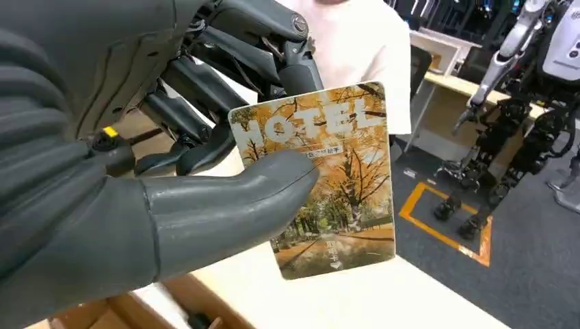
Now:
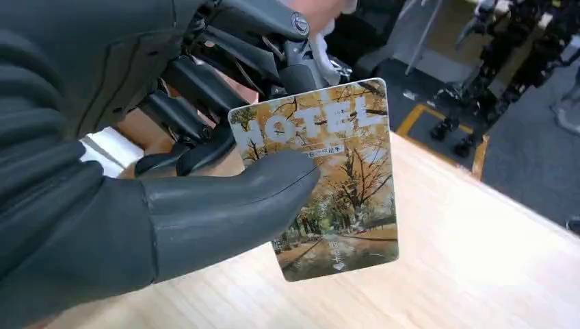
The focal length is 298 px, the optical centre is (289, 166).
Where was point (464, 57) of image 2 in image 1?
[460, 141]
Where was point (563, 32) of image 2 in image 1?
[551, 128]
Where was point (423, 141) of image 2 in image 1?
[426, 222]
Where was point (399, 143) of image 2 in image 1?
[418, 277]
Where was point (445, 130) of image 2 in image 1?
[448, 211]
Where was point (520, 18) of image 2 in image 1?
[510, 113]
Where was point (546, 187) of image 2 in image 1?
[559, 273]
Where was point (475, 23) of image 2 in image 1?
[468, 114]
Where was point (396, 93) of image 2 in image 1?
[397, 171]
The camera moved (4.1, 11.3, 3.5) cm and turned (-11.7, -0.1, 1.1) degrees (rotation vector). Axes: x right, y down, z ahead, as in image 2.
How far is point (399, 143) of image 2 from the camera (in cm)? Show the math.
Same point in image 1: (418, 277)
Lens distortion: small
With the camera's turn undone = (418, 277) rotated by (11.7, 0.1, -1.1) degrees = (413, 209)
Disparity in y = 209 − 143 = 66 px
Pixels from centre = 209 − 166 = 43 px
Depth = (focal length × move down − pixels from centre × move ahead) / disparity = (298 × 11.3 − 43 × 3.5) / 66 = (3367.4 − 150.5) / 66 = 3216.9 / 66 = 48.7 cm
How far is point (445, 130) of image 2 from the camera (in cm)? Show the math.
Same point in image 1: (448, 211)
Lens distortion: small
With the camera's turn undone = (448, 211) rotated by (11.7, 0.1, -1.1) degrees = (448, 147)
Disparity in y = 147 − 130 = 17 px
Pixels from centre = 147 − 166 = -19 px
Depth = (focal length × move down − pixels from centre × move ahead) / disparity = (298 × 11.3 − (-19) × 3.5) / 17 = (3367.4 − (-66.5)) / 17 = 3433.9 / 17 = 202.0 cm
